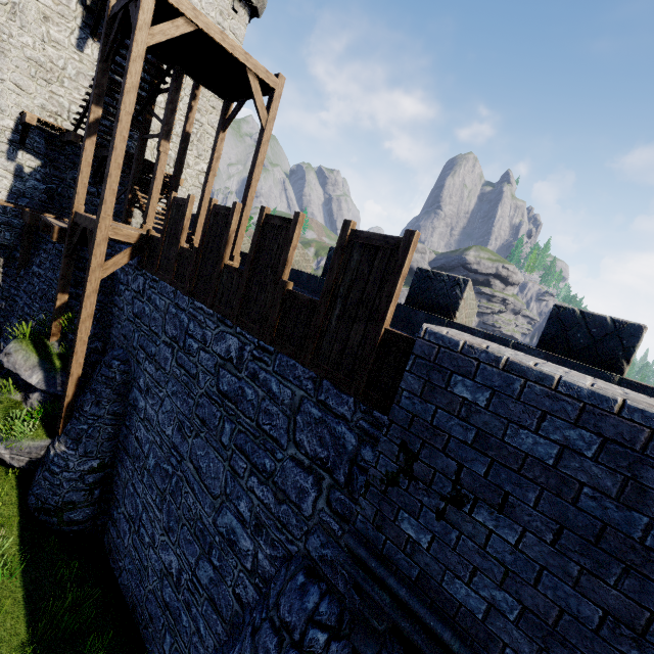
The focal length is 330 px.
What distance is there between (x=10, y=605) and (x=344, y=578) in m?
8.00

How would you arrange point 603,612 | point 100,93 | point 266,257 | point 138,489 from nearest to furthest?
point 603,612
point 266,257
point 138,489
point 100,93

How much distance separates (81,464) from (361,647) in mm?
8883

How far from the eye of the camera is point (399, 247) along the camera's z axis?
4.05 meters

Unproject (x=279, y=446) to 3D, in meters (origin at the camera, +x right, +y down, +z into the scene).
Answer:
(-0.76, 1.90, 5.23)

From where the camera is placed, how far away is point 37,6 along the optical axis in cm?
1290

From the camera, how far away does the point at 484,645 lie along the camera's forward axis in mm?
2758

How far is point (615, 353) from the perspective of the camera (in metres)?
5.61

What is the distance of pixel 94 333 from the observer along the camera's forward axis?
10758 mm

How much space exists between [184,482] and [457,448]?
6234 millimetres

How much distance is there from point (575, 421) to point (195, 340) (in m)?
6.69

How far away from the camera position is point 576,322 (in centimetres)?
598

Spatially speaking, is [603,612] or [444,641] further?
[444,641]

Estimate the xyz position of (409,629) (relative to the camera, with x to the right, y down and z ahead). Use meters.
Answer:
(0.81, 2.99, 3.23)

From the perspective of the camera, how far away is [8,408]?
32.5 ft

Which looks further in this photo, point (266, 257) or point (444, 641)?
point (266, 257)

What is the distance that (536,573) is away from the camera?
8.42 feet

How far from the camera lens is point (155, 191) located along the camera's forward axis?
1159cm

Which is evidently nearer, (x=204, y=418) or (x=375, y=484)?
(x=375, y=484)

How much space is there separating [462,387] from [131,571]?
9952mm

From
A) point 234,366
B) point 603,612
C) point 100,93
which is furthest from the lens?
point 100,93

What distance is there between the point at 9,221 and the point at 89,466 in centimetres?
1148

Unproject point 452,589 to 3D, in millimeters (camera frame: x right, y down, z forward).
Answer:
(1133, 2372, 2959)
